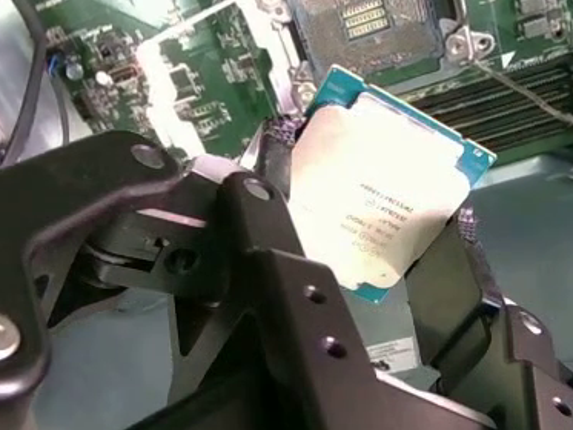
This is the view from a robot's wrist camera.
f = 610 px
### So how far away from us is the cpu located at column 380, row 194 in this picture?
Close to 14.8 cm.

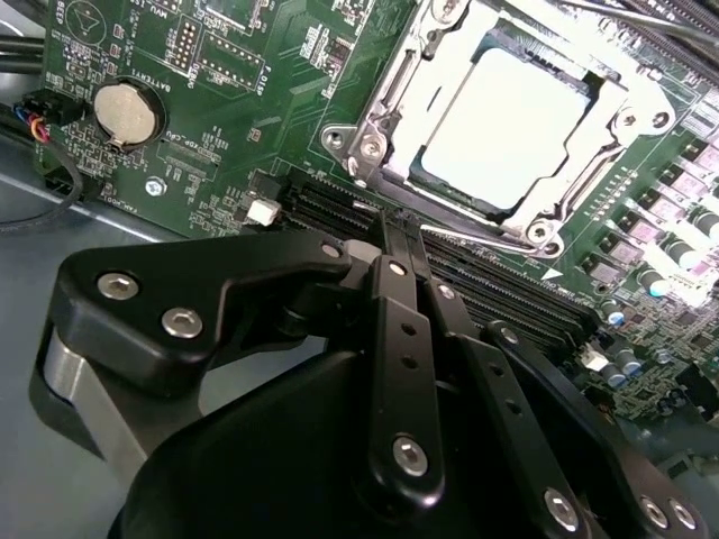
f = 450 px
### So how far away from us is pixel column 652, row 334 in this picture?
Close to 19.7 cm.

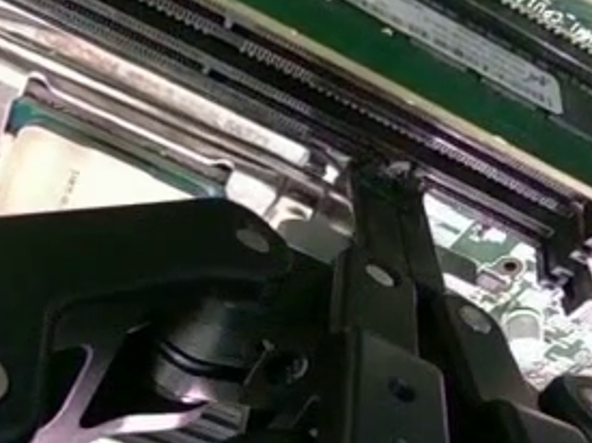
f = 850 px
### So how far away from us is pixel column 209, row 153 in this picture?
Close to 15.9 cm.

